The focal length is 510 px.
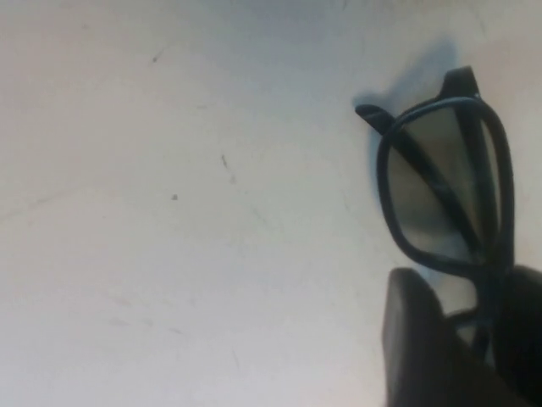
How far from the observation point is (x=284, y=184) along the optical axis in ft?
0.672

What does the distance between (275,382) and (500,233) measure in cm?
10.7

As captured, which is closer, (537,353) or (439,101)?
(537,353)

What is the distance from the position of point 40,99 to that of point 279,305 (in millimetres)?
126

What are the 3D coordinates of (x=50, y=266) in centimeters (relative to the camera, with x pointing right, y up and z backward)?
(-8.9, -2.1, -21.0)

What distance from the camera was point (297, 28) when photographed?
0.199 metres

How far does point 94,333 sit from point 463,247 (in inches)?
6.01

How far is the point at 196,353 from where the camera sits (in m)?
0.211

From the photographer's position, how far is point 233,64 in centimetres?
20.0

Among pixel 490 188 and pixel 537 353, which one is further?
pixel 490 188

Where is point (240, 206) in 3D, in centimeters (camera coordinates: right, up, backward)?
(-1.2, 0.3, -20.5)

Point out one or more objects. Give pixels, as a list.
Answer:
- glasses (445, 182)

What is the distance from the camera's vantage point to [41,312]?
8.36 inches

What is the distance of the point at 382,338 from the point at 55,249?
0.139 metres

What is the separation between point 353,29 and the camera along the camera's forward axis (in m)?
0.199

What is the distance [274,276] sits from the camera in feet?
0.683

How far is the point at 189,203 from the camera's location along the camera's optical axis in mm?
206
